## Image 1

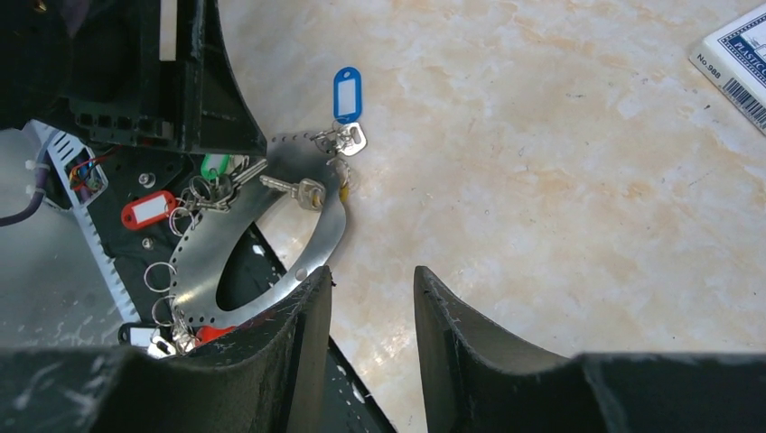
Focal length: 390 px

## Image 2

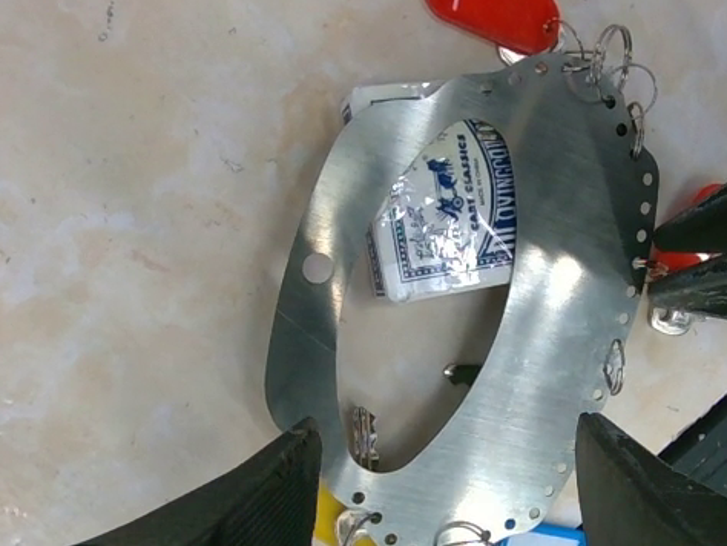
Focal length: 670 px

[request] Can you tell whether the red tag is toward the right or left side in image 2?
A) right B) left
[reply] A
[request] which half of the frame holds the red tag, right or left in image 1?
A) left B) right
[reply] A
